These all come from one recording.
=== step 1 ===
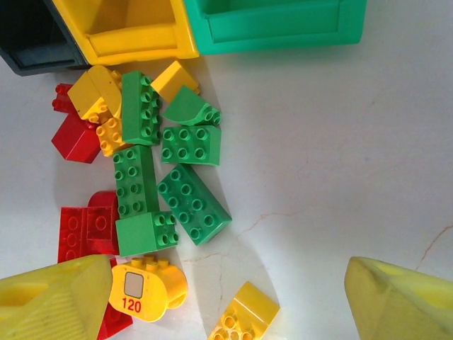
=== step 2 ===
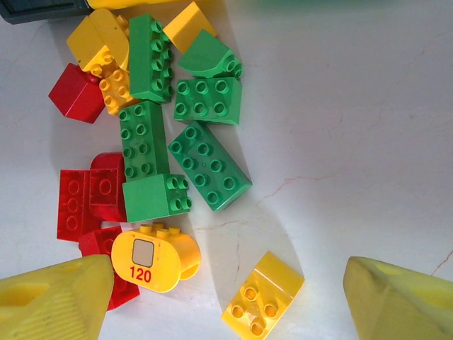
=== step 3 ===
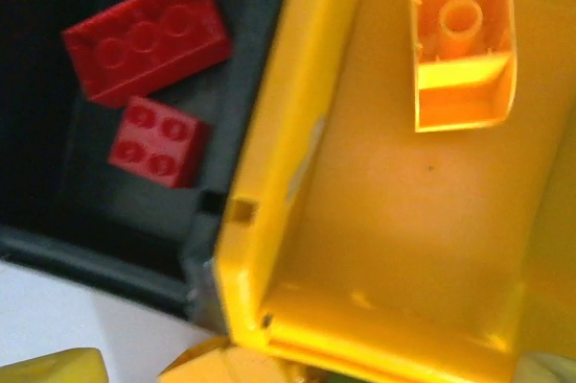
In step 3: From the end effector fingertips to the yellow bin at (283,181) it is 56 millimetres.
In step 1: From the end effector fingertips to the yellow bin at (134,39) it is 221 millimetres.
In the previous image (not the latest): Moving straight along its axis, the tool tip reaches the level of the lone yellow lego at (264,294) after 58 millimetres.
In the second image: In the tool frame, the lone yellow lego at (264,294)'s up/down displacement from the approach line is 84 millimetres down.
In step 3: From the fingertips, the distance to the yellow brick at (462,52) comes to 115 millimetres.
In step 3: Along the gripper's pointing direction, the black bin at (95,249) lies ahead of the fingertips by 70 millimetres.
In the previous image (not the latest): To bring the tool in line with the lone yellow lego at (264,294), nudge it right.
